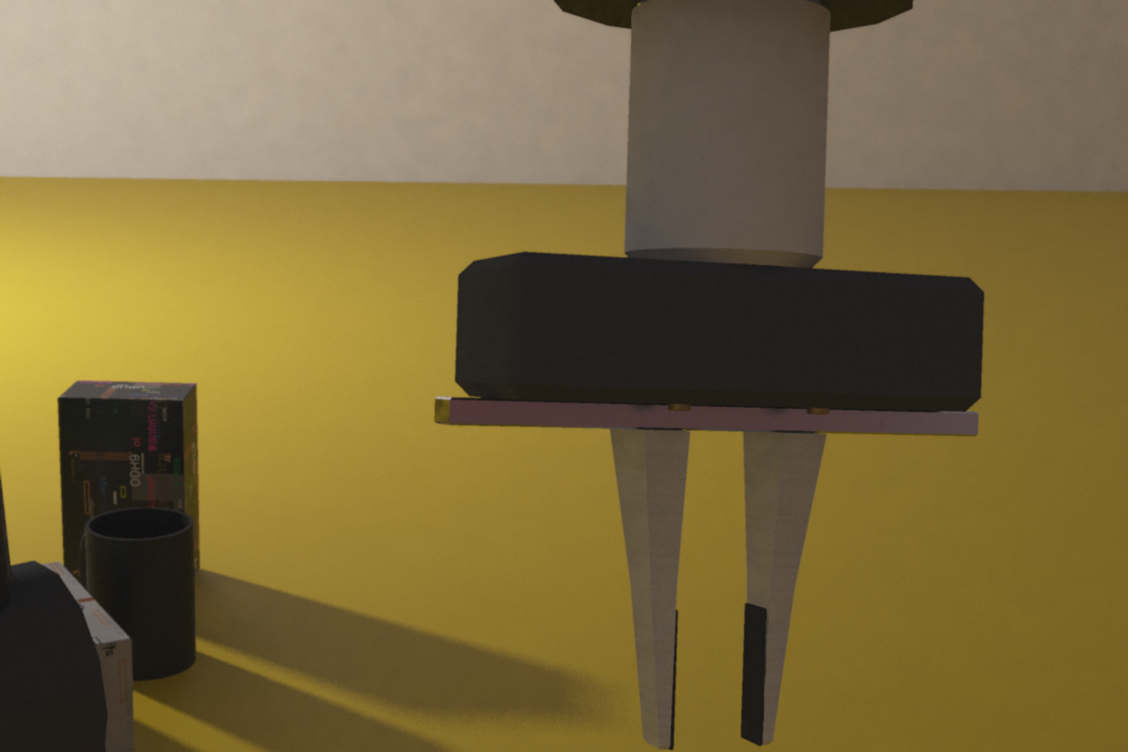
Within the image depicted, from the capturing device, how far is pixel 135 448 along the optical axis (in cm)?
143.3

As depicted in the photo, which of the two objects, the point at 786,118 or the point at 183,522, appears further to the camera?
the point at 183,522

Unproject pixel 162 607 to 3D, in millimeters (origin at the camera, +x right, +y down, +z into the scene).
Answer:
(-295, 170, 1276)

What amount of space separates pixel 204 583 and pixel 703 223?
1178mm

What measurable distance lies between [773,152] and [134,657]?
3.285ft

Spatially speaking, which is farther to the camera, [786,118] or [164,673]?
[164,673]

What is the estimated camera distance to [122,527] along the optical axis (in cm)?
132.6

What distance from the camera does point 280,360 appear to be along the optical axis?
232.4 centimetres

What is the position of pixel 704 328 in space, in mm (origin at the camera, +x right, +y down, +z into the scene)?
(30, -10, 375)

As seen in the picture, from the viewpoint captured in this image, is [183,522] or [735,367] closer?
[735,367]

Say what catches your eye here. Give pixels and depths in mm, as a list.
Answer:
- mug (144, 584): 1266 mm

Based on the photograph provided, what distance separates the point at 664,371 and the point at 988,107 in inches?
168.29

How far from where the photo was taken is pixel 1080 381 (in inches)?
92.52

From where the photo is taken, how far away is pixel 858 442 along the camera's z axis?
200.5 cm

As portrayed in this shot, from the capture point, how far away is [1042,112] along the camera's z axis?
4.477 metres

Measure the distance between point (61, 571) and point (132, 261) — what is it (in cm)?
188.3

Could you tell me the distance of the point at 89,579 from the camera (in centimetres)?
128.2

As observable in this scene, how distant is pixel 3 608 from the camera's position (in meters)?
0.757
